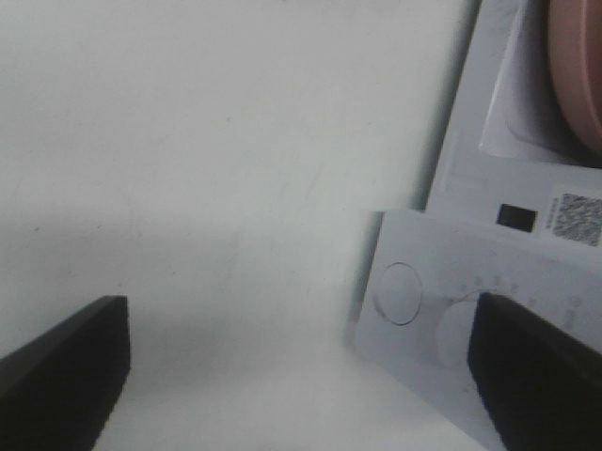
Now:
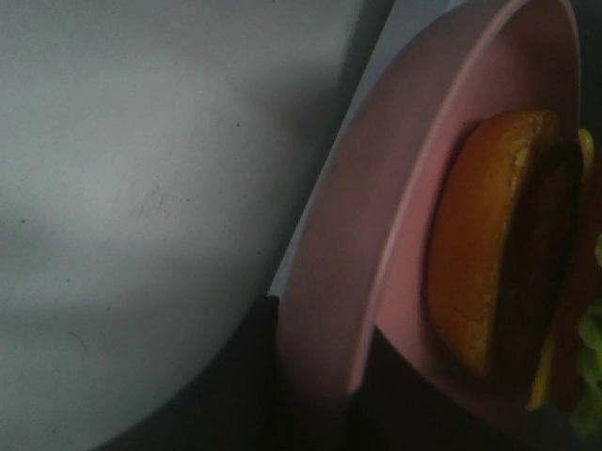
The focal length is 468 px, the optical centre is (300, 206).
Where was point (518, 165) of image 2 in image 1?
out of view
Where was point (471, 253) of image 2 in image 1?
out of view
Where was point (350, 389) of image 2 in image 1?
on the gripper
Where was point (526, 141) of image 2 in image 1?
out of view
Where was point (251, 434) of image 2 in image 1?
on the gripper
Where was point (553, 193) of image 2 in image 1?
out of view
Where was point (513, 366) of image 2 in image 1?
out of view
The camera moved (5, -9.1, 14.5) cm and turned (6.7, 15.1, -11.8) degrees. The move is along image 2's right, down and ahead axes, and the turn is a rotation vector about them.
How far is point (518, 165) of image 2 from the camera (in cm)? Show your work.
Same point in image 1: out of view, so can't triangulate
Depth by eye: about 14.1 cm
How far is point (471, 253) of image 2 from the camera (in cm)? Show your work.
Same point in image 1: out of view, so can't triangulate
Depth by eye: about 14.6 cm
